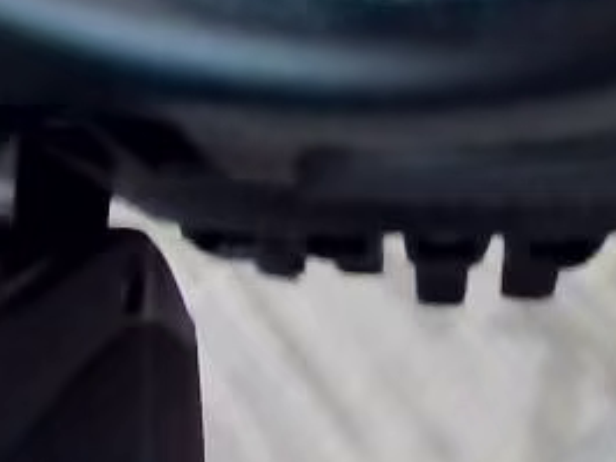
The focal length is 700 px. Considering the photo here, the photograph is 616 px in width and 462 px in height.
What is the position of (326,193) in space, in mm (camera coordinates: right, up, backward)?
(2, 4, -75)

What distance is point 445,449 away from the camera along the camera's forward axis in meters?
0.598

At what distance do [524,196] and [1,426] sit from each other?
55 millimetres

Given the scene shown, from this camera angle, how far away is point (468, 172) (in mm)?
69

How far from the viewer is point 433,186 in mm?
73

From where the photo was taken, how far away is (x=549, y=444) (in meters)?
0.572

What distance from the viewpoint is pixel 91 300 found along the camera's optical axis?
61mm

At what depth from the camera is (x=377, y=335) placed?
661 millimetres

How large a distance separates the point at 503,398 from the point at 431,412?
6.4cm

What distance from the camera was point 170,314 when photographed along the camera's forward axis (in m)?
0.072

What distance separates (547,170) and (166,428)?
4.6 centimetres

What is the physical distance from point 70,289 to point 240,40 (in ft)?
0.080

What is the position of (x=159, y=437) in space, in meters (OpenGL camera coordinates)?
(-0.015, -0.021, -0.069)

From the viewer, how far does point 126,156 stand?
0.065 meters

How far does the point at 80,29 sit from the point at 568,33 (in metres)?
0.036

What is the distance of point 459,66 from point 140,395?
0.041 m

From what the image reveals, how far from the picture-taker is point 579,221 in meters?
0.083

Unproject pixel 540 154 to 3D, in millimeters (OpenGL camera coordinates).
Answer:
(22, 7, -66)
